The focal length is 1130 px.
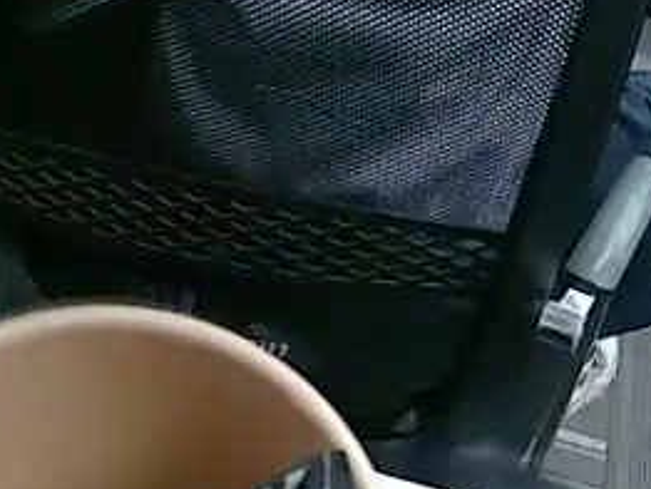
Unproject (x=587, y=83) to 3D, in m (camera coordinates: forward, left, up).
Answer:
(0.561, -0.131, 0.081)

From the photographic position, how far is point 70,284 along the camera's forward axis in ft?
2.470

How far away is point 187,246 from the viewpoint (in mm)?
696

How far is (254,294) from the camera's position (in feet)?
2.307

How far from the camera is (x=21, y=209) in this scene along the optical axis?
718 mm

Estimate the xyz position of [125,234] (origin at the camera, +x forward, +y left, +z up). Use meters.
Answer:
(0.705, 0.123, 0.006)

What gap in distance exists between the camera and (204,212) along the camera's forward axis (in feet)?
2.219

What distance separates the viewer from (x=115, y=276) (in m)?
0.734

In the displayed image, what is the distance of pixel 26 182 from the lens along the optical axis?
0.704m

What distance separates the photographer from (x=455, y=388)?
27.90 inches

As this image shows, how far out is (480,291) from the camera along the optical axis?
668 millimetres
